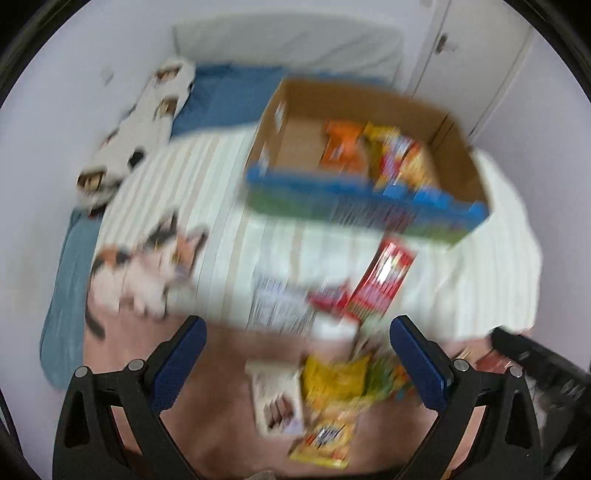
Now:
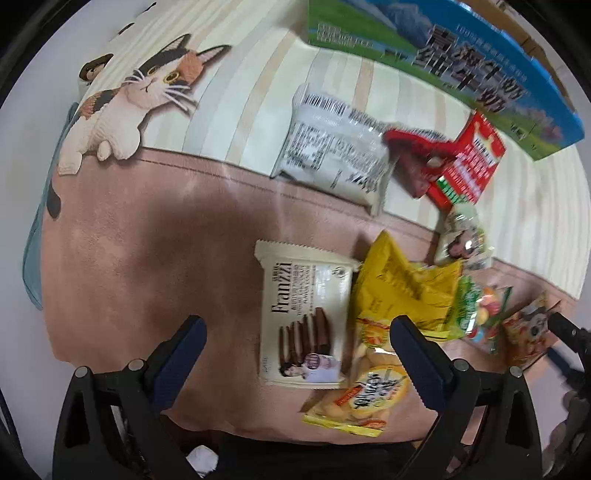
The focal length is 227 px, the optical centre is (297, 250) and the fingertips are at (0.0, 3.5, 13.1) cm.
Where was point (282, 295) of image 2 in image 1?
[263, 389]
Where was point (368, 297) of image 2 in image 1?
[310, 385]
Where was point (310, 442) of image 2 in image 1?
[300, 476]
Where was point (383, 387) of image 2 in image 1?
[331, 433]
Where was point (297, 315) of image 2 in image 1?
[273, 398]
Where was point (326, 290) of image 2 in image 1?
[286, 384]
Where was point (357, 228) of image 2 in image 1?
[300, 349]
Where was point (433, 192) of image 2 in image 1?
[348, 317]
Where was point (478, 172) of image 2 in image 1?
[385, 288]
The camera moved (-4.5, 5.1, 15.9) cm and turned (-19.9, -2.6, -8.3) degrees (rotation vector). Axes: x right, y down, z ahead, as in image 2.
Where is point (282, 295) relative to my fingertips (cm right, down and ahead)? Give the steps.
In image 1: (263, 389)
Lens distortion: too large to triangulate
Estimated depth ~ 17.6 cm
Right of the camera = (x - centre x) * depth / focal length = (282 - 297) * 17.6 / 227 = -1.2 cm
Down from the camera = (y - centre y) * depth / focal length = (295 - 250) * 17.6 / 227 = 3.5 cm
Offset = (right, down, depth) - fingertips = (-1.2, 3.5, 17.6) - (0.0, 3.5, 13.1) = (-1.2, 0.0, 4.5) cm
Between the fingers? no
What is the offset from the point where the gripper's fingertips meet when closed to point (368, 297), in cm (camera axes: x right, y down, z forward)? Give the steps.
In image 1: (310, 385)
Lens distortion: too large to triangulate
Estimated depth ~ 16.3 cm
Right of the camera ~ 5.4 cm
Down from the camera ~ 3.6 cm
Offset = (right, down, depth) - fingertips = (5.4, 3.6, 16.3) - (0.0, 3.5, 13.1) = (5.4, 0.1, 3.2) cm
Between the fingers? no
